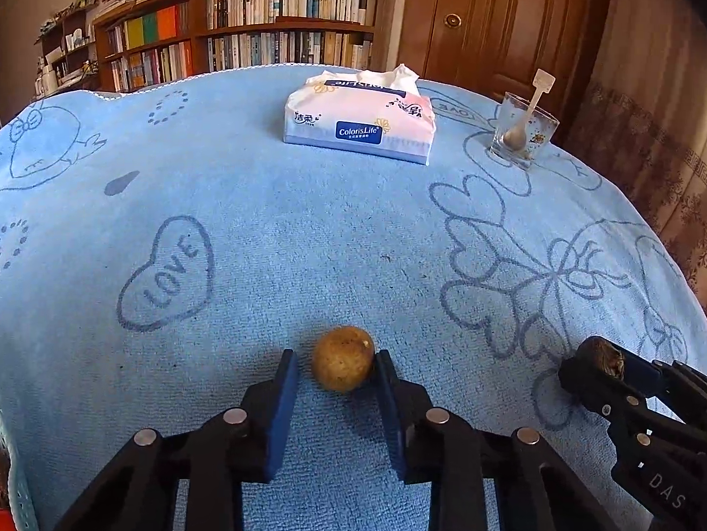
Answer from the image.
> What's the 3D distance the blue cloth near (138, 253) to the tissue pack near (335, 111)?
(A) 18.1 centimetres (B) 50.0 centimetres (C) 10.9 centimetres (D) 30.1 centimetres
A
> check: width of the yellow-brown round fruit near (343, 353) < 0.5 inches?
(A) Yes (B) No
B
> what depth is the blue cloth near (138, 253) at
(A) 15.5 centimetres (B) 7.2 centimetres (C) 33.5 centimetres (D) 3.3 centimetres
A
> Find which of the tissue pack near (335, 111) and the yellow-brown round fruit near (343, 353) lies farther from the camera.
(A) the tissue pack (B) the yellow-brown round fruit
A
